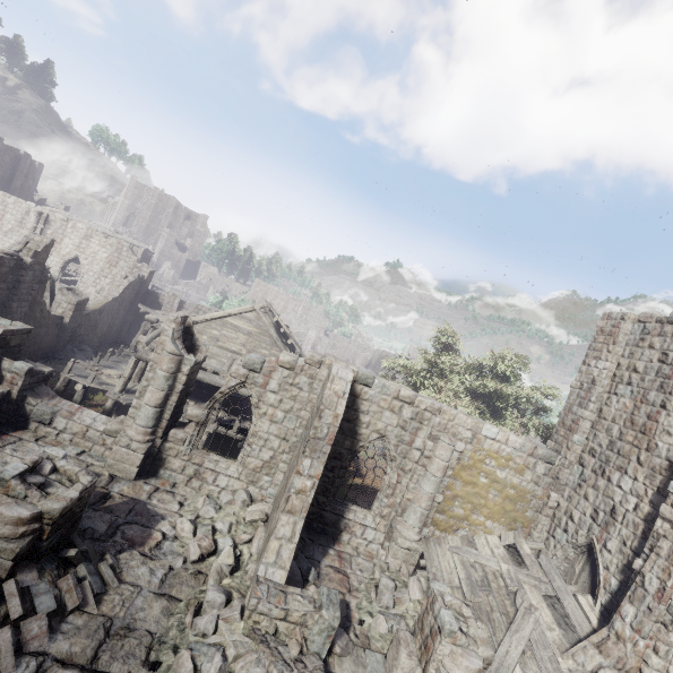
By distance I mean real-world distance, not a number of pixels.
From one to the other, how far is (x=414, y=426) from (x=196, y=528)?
25.3ft

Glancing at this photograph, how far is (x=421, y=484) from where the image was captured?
1308 cm

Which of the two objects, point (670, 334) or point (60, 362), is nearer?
point (670, 334)

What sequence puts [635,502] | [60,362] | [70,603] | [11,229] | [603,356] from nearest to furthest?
1. [70,603]
2. [635,502]
3. [603,356]
4. [60,362]
5. [11,229]

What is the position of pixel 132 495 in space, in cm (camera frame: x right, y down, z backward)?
(-624, 490, -1141)

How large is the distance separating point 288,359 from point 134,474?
6.16 meters

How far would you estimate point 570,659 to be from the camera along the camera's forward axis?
9.46 metres

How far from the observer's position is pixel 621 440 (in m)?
12.1

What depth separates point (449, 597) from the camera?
9403 mm

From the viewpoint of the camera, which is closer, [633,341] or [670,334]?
[670,334]

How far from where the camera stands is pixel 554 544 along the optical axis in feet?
43.0

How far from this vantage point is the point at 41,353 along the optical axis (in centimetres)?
2412

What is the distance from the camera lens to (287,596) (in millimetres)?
8688

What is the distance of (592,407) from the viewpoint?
1341cm

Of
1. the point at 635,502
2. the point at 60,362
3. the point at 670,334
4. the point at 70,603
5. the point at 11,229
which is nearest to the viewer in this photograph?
the point at 70,603

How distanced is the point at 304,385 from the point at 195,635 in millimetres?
7056

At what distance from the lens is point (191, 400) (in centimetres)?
2043

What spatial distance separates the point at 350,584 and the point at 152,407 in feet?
27.6

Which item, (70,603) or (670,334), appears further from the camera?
(670,334)

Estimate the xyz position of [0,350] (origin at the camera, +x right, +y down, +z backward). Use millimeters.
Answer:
(-10959, 440, -12151)

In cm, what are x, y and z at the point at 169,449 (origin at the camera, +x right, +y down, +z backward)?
(-577, 391, -1277)

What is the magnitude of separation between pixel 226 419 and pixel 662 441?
1853 centimetres

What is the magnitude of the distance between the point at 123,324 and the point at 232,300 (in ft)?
64.6
